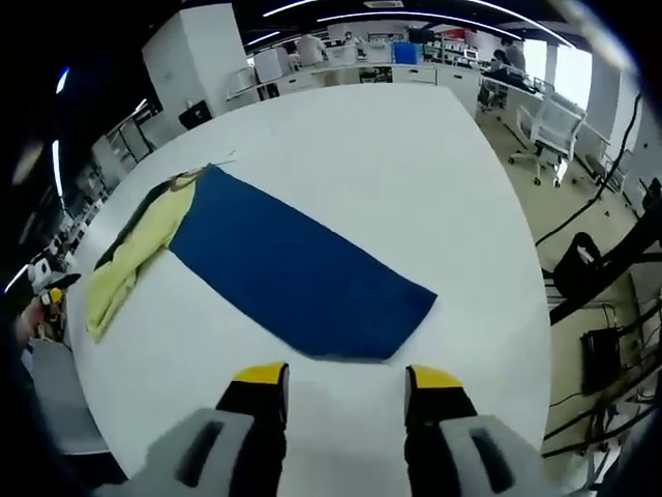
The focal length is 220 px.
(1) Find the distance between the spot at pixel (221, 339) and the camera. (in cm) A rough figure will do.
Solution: Looks like 15 centimetres.
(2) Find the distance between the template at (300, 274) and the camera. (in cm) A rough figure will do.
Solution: Looks like 17 centimetres.
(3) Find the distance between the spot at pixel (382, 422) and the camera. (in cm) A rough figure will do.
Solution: Looks like 11 centimetres.
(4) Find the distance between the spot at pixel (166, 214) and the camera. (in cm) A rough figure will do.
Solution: Looks like 29 centimetres.
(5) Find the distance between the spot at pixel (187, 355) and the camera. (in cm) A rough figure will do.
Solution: Looks like 15 centimetres.
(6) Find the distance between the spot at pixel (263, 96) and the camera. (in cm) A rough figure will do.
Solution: Looks like 247 centimetres.
